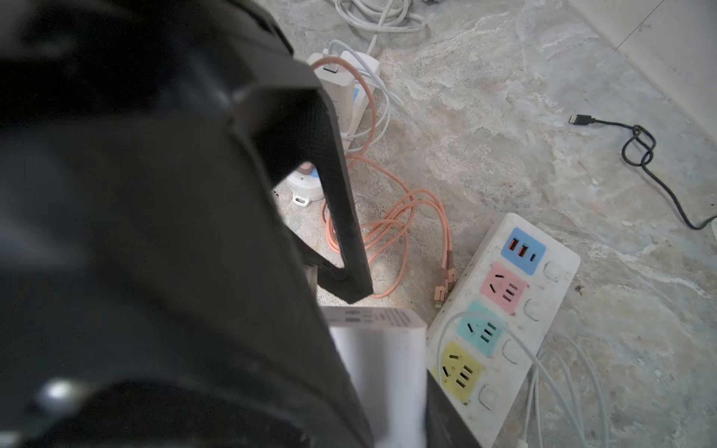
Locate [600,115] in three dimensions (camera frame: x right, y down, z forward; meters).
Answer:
(0.335, -0.155, 0.330)

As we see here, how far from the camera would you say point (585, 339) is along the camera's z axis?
250 mm

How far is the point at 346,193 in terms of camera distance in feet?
0.32

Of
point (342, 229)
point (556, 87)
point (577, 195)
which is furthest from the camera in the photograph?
point (556, 87)

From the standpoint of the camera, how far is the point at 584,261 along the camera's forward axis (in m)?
0.27

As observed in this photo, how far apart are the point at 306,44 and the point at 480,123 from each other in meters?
0.27

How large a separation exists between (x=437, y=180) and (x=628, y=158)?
9.49 inches

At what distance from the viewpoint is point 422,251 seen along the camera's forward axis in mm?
277

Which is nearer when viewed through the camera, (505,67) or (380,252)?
(380,252)

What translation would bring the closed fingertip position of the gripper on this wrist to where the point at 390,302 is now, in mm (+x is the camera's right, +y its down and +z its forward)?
(48, 9, 167)

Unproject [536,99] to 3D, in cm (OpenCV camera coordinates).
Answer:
(25.7, -17.9, 33.8)

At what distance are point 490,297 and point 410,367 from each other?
0.20m

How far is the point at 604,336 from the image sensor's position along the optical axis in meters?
0.25

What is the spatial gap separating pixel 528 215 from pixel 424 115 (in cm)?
17.1

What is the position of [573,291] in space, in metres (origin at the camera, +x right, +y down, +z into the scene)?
(0.240, 0.049, 0.264)

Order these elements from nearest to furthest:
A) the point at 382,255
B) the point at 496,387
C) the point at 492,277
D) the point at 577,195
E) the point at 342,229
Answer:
the point at 342,229 → the point at 496,387 → the point at 492,277 → the point at 382,255 → the point at 577,195

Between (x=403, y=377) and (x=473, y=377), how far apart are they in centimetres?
18.6

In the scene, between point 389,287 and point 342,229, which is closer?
point 342,229

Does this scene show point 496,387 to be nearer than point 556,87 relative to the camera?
Yes

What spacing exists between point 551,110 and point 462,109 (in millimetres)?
117

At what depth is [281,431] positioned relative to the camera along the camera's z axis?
4.9 cm

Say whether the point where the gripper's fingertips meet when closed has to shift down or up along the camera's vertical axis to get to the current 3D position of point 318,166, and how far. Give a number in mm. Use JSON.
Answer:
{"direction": "up", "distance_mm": 76}

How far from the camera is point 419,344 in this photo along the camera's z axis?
71 mm

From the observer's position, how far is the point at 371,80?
0.33 meters

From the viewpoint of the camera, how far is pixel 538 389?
238 millimetres

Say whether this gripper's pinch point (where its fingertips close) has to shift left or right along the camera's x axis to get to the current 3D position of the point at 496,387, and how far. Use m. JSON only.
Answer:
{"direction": "right", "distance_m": 0.128}

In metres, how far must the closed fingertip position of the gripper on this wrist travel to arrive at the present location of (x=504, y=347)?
0.19
